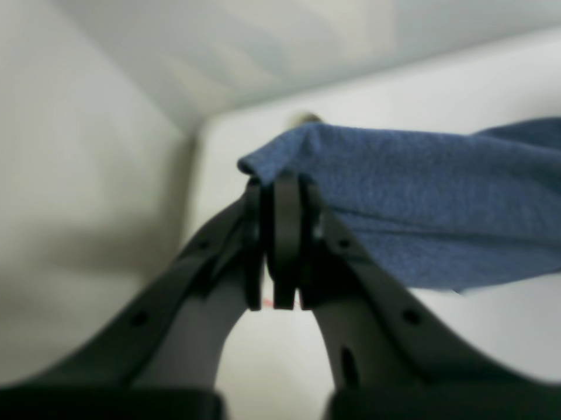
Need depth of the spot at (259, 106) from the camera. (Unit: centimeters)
67.0 cm
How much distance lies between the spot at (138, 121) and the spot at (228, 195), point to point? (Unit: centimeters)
23.4 cm
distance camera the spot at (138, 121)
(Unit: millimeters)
621 mm
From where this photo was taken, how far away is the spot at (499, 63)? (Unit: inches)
19.6 in
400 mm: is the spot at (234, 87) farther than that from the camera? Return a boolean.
True
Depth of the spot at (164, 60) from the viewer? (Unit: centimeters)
58.0 cm
